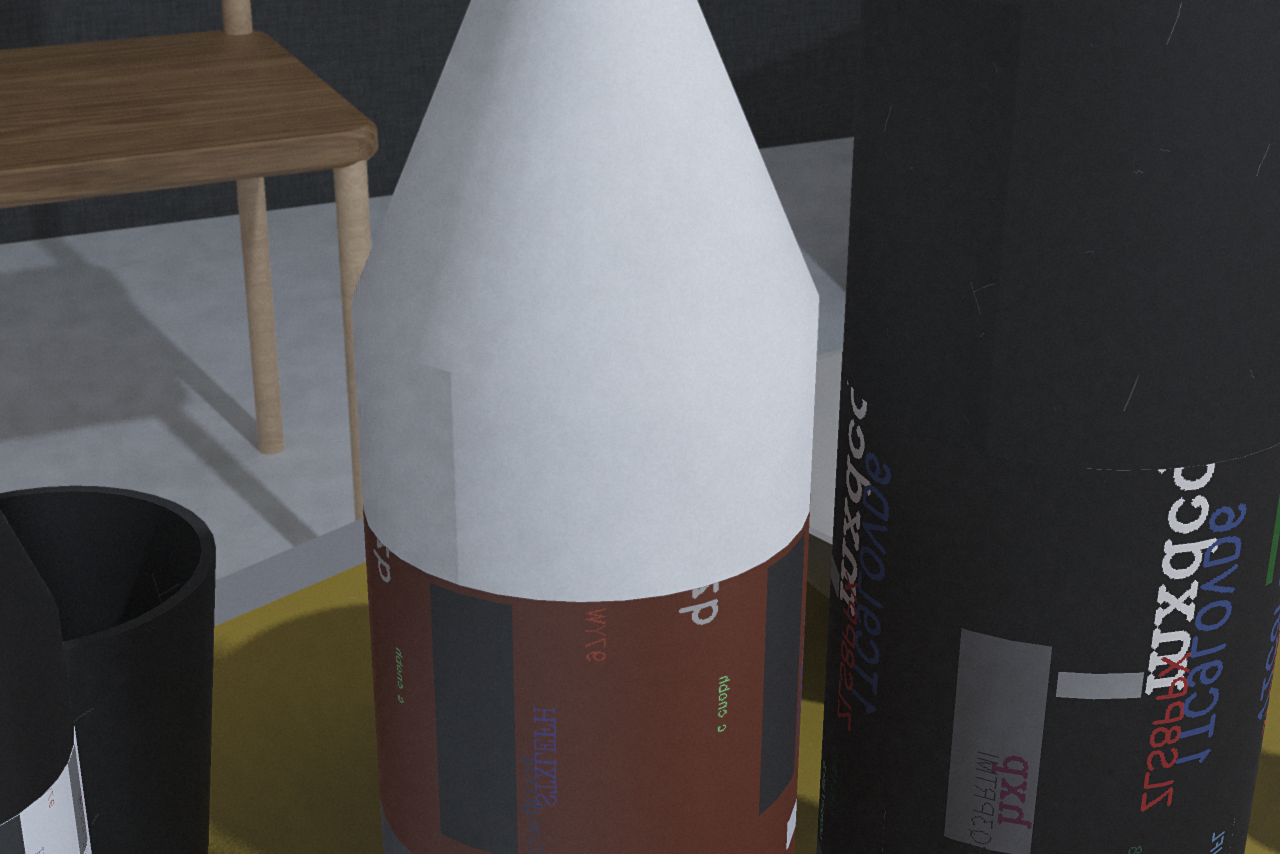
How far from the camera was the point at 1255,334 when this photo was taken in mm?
327

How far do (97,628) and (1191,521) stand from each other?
0.805 feet

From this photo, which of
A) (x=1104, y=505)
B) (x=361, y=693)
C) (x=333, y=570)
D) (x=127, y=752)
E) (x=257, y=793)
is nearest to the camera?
(x=1104, y=505)

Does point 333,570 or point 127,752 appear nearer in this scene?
point 127,752

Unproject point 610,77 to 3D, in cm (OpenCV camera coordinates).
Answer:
(-0.4, -5.1, 28.5)

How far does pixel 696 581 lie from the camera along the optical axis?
0.997ft

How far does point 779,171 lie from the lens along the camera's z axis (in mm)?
3105

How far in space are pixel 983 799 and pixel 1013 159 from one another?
12.3 cm

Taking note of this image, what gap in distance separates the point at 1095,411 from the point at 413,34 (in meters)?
2.67

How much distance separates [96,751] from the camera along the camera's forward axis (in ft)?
1.27

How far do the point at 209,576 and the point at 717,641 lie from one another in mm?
137

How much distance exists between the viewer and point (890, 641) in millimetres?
367

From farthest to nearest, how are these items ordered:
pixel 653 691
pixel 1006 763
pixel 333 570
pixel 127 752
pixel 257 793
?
1. pixel 333 570
2. pixel 257 793
3. pixel 127 752
4. pixel 1006 763
5. pixel 653 691

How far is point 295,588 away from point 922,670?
29.9 cm

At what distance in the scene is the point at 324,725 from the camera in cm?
54.0

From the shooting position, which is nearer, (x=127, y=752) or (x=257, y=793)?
(x=127, y=752)

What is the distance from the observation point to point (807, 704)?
55.2 cm

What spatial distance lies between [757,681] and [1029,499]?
5.9cm

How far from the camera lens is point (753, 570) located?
311 mm

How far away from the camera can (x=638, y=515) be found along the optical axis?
29.5cm

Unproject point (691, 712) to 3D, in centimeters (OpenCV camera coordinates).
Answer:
(0.8, 4.6, 31.3)

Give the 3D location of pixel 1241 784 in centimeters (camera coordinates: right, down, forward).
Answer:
(11.6, 6.9, 37.7)

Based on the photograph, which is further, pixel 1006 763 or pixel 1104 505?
pixel 1006 763
